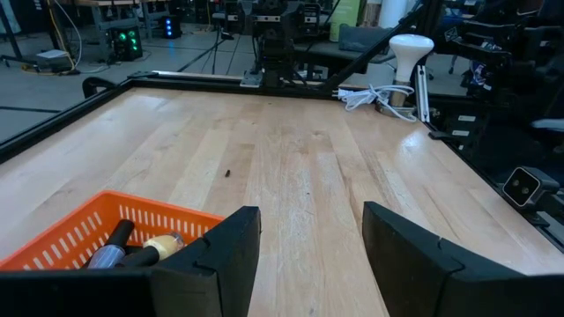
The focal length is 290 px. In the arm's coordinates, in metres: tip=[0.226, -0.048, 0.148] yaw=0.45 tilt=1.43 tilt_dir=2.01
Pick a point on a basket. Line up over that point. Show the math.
Basket: at (62, 249)
Where the gripper would land: below the image
Error right in the image ≈ -0.186 m
Error up in the image ≈ 0.084 m
Image right, in the arm's axes = (cos(yaw), sin(yaw)) = (cos(0.45), sin(0.45)) = (0.900, 0.435)
Image up, in the arm's axes = (-sin(yaw), cos(yaw)) = (-0.435, 0.900)
Move = error right × image right + error up × image up = -0.186 × (0.900, 0.435) + 0.084 × (-0.435, 0.900) = (-0.204, -0.005) m
Target = tip + move = (0.226, -0.048) + (-0.204, -0.005) = (0.022, -0.053) m
Distance to move = √((-0.204)² + (-0.005)²) = 0.204 m
Lined up already (within 0.02 m)? 0.204 ≥ 0.02, so no
